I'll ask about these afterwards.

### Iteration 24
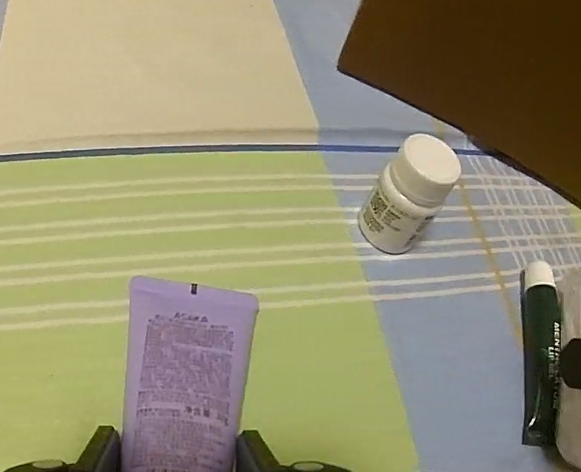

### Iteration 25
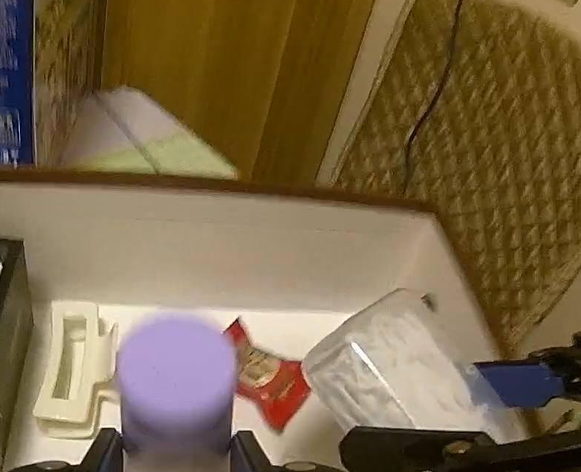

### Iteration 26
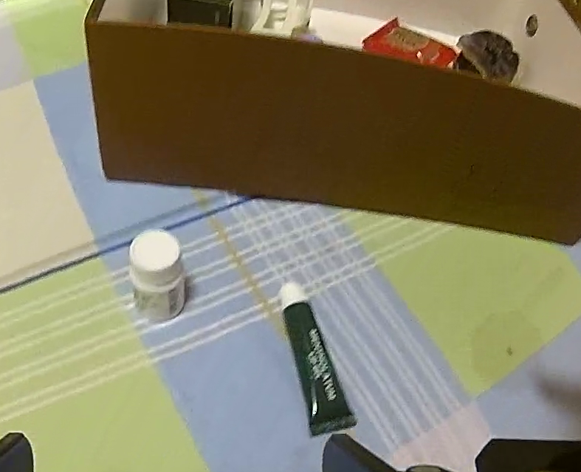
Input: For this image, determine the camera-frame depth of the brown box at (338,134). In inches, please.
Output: Approx. 11.7 inches
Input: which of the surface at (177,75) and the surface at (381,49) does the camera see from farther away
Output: The surface at (381,49)
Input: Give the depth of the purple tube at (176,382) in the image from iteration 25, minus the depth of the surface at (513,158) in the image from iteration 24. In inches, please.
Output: -6.3 inches
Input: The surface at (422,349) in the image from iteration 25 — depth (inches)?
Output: Approx. 7.6 inches
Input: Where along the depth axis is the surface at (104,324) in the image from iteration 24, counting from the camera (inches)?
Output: Approx. 6.9 inches
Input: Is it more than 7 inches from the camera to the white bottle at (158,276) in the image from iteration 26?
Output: Yep
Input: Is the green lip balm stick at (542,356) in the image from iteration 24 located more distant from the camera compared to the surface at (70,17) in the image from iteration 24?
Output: Nope
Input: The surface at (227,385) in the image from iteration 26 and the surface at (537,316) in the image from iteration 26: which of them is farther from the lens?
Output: The surface at (537,316) in the image from iteration 26
